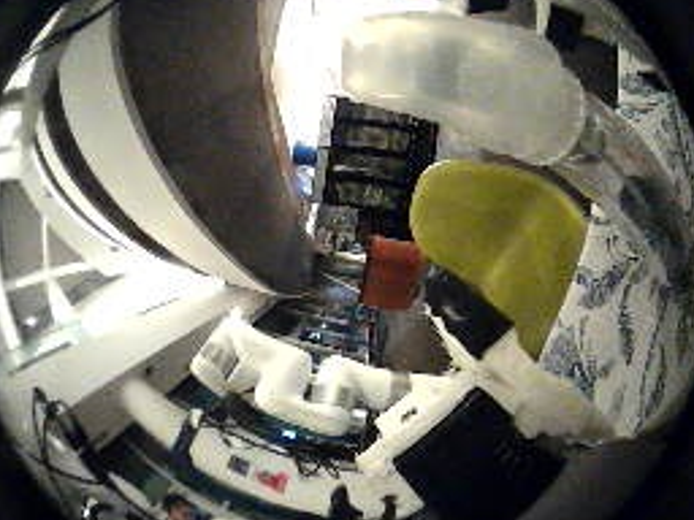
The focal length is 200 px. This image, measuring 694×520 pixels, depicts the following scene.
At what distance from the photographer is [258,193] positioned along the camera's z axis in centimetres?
255.0

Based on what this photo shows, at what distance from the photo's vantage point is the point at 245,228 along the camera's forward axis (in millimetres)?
2437

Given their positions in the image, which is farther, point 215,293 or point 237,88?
point 215,293

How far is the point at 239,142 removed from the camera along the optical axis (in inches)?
73.96

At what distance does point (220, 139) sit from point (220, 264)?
1.56 meters

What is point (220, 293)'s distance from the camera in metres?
4.85

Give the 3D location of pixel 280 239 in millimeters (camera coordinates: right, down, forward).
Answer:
(-1184, -364, 3577)

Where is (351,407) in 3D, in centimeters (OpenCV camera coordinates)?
(1.0, 29.7, 36.1)

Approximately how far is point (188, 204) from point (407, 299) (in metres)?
3.07

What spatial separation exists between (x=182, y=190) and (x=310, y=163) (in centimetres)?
281.5

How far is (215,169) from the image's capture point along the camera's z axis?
165.3 cm

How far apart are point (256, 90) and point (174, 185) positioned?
1507mm

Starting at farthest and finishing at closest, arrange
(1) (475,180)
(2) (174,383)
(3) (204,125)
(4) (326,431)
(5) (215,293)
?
(5) (215,293), (2) (174,383), (3) (204,125), (1) (475,180), (4) (326,431)

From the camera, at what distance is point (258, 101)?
75.96 inches

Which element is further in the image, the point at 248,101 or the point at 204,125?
the point at 248,101

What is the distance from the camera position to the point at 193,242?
196.8 centimetres

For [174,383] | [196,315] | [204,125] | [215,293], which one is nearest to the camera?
[204,125]

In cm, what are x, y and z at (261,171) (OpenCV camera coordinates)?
(-112.8, -117.5, 248.8)

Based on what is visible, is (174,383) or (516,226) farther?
(174,383)

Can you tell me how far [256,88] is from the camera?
5.841ft

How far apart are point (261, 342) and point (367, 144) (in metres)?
3.63

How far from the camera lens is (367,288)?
3.14 m

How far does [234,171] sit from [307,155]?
2043mm
